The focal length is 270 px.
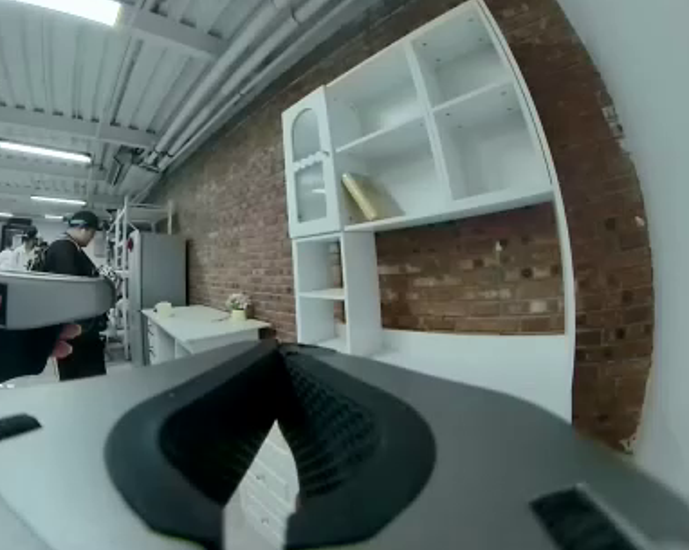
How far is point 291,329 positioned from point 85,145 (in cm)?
385.2

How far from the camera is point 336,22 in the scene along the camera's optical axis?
1.226 m

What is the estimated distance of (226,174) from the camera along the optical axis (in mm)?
2164

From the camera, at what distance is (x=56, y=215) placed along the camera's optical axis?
3.139 metres

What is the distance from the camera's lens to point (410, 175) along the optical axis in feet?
3.616

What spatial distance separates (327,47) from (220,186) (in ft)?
5.020

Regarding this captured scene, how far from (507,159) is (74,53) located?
3044mm

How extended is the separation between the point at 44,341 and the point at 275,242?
5.660 feet

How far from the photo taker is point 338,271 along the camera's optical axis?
1.463m

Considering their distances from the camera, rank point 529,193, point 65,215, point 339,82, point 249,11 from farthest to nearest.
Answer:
point 65,215 > point 249,11 > point 339,82 > point 529,193

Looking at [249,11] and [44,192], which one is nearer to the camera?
[249,11]

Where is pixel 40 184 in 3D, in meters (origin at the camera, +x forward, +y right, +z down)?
(2.746, -5.276, -1.266)

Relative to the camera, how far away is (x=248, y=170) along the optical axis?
1.949 meters

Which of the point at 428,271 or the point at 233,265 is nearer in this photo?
the point at 428,271

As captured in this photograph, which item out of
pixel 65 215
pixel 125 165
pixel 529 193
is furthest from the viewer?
pixel 65 215

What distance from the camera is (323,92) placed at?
100.4 centimetres

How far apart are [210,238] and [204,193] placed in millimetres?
511

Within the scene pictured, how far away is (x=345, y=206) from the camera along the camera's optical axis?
1.064 meters

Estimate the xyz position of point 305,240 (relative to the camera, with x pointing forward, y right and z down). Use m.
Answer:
(1.190, -0.168, -0.148)

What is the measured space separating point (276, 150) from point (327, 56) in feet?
2.377

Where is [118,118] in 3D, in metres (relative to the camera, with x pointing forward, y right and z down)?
(2.111, -2.626, -1.752)

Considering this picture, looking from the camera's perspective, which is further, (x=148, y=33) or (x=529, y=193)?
(x=148, y=33)

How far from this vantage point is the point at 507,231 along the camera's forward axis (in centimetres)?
98.2
